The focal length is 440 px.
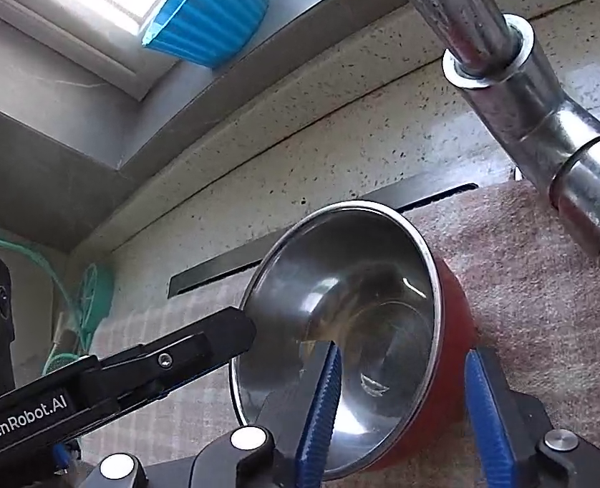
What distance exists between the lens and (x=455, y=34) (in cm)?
12.0

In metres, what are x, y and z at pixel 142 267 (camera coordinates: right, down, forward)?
(-0.211, 0.030, 0.560)

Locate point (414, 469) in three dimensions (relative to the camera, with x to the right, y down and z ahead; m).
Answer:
(0.046, 0.101, 0.173)

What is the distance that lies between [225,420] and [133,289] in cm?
33.3

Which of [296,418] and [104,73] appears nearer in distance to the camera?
[296,418]

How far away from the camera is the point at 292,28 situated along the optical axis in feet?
0.984

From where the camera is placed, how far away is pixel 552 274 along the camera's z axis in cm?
15.8

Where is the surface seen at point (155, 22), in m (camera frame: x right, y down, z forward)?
(-0.147, -0.203, 0.365)

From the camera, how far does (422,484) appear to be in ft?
0.551

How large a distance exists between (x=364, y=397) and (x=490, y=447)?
116 mm

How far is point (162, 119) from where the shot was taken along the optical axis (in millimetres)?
433

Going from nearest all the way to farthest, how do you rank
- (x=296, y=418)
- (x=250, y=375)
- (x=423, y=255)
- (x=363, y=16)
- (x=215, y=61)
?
(x=296, y=418), (x=423, y=255), (x=250, y=375), (x=363, y=16), (x=215, y=61)

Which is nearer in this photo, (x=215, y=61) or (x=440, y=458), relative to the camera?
(x=440, y=458)

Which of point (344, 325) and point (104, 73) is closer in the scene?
point (344, 325)

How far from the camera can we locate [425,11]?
0.383 ft

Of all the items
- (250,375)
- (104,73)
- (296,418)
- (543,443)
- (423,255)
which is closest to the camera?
(543,443)

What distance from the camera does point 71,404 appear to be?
0.116m

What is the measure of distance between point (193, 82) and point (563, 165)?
0.358 metres

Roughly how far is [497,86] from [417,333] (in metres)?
0.108

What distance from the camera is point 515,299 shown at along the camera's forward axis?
0.550 ft

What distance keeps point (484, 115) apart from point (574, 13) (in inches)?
6.43

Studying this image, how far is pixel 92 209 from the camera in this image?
58.8 centimetres

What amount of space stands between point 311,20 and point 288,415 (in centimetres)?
28.1
